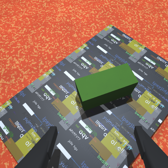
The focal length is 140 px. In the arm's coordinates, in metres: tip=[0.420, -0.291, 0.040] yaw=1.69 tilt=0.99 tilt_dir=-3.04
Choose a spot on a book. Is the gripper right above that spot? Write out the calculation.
Book: at (98, 125)
Where the gripper would land if lowered vertically: (94, 135)
Error right in the image: about 0.005 m
Error up in the image: about 0.013 m
Image right, in the arm's axes = (cos(yaw), sin(yaw)) = (cos(1.69), sin(1.69)) = (-0.119, 0.993)
Image up, in the arm's axes = (-sin(yaw), cos(yaw)) = (-0.993, -0.119)
Move = error right * image right + error up * image up = 0.005 * (-0.119, 0.993) + 0.013 * (-0.993, -0.119) = (-0.014, 0.003) m
Goal = tip + move = (0.420, -0.291) + (-0.014, 0.003) = (0.406, -0.288) m
Length of the move = sqrt((-0.014)^2 + 0.003^2) = 0.014 m
Lined up (within 0.02 m)? 0.014 < 0.02, so yes
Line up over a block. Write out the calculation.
Block: at (105, 86)
Where the gripper would land if lowered vertically: (94, 135)
Error right in the image: about 0.012 m
Error up in the image: about 0.048 m
Image right, in the arm's axes = (cos(yaw), sin(yaw)) = (cos(1.69), sin(1.69)) = (-0.119, 0.993)
Image up, in the arm's axes = (-sin(yaw), cos(yaw)) = (-0.993, -0.119)
Move = error right * image right + error up * image up = 0.012 * (-0.119, 0.993) + 0.048 * (-0.993, -0.119) = (-0.049, 0.006) m
Goal = tip + move = (0.420, -0.291) + (-0.049, 0.006) = (0.371, -0.285) m
Length of the move = sqrt((-0.049)^2 + 0.006^2) = 0.049 m
Lined up before moving (within 0.02 m)? 0.049 >= 0.02, so no
